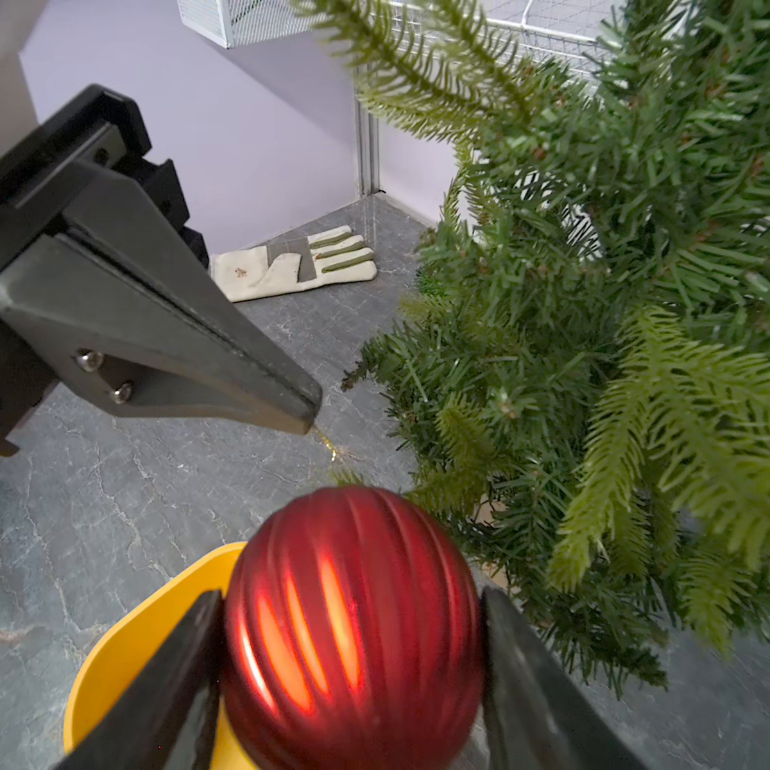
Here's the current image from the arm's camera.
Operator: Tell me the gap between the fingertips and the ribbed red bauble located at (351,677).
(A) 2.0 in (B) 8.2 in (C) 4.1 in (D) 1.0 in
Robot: D
